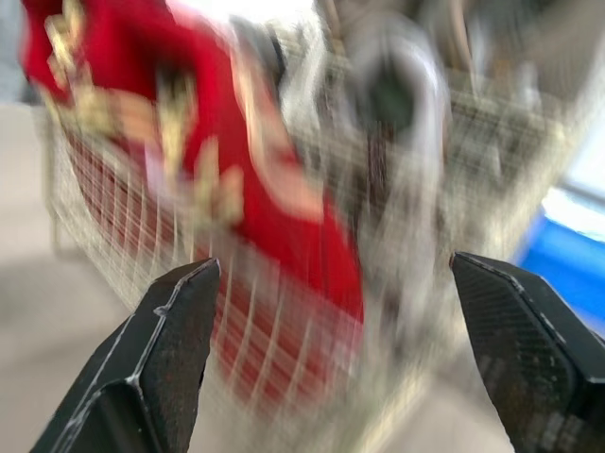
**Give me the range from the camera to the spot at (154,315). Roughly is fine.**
Around 7 centimeters.

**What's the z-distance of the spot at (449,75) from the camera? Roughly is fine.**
18 centimeters or so.

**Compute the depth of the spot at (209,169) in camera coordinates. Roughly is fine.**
12 centimeters.

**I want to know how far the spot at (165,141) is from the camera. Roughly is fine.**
Around 13 centimeters.

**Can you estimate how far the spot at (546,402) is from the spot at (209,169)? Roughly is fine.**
It comes to 10 centimeters.

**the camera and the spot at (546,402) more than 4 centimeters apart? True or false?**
True.

